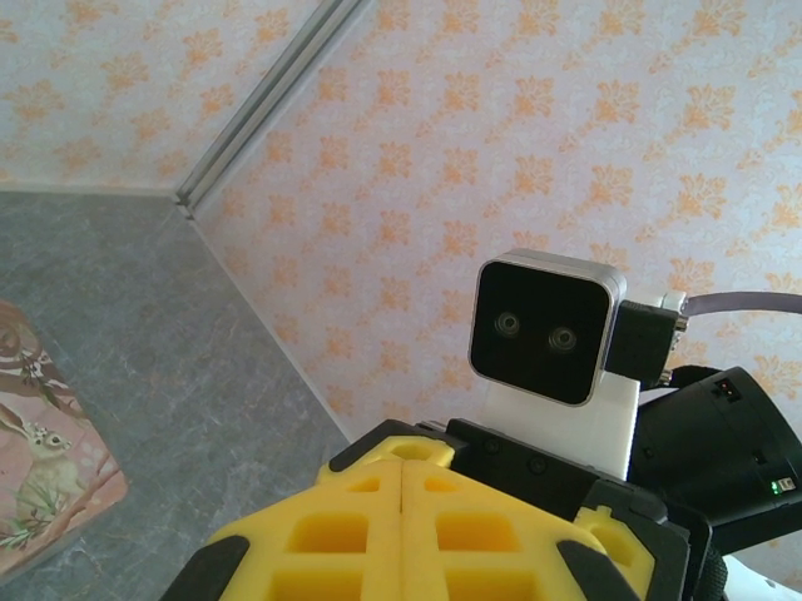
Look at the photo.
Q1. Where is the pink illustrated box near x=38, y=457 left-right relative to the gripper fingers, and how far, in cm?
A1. left: 23.6 cm

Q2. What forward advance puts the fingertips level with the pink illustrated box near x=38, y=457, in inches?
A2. 6.6 in

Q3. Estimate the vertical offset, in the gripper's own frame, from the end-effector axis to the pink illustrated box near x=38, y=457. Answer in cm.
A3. down: 15.7 cm

